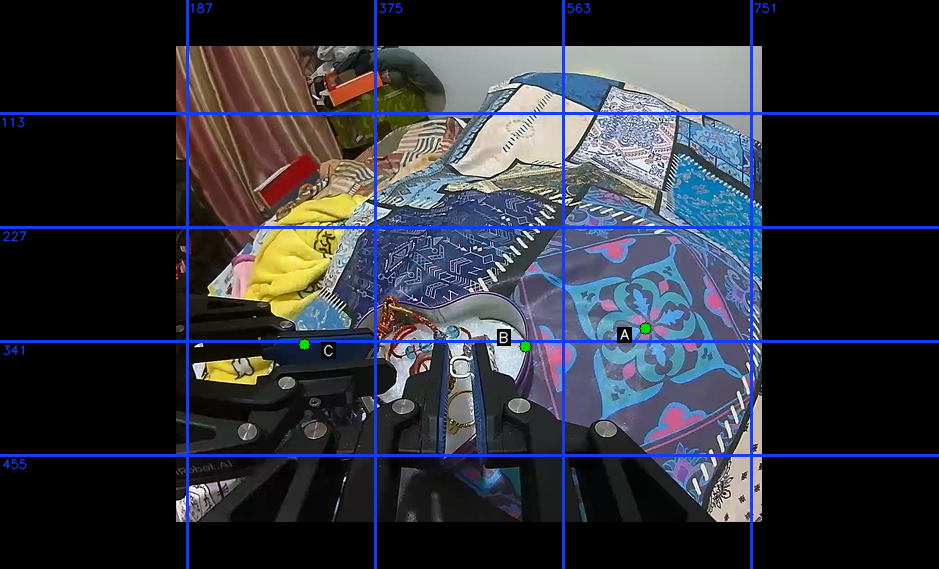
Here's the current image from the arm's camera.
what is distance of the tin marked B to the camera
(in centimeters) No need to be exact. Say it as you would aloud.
Fourteen centimetres.

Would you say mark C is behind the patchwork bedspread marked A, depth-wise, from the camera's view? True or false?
False.

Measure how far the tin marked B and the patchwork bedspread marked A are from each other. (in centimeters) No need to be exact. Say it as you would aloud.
Eight centimetres.

